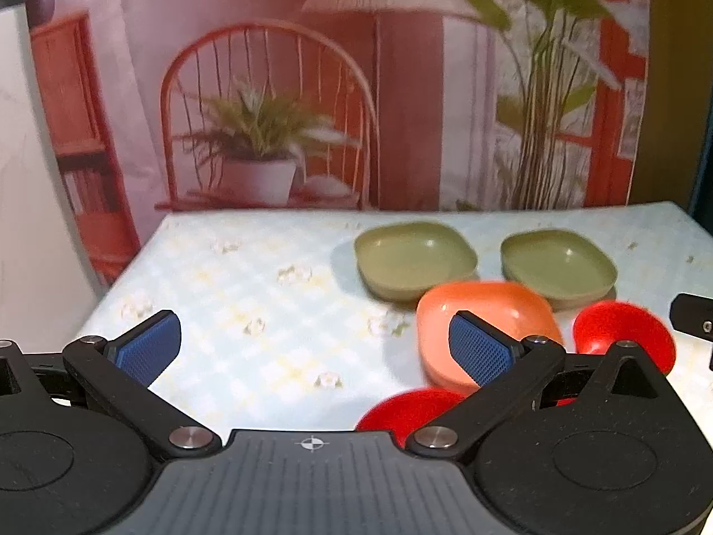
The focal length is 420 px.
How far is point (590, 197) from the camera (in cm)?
64.2
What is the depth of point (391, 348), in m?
0.38
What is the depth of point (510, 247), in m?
0.48
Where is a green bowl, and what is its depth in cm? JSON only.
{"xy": [403, 260], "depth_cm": 49.9}
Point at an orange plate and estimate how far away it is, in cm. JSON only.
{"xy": [520, 312], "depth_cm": 38.5}
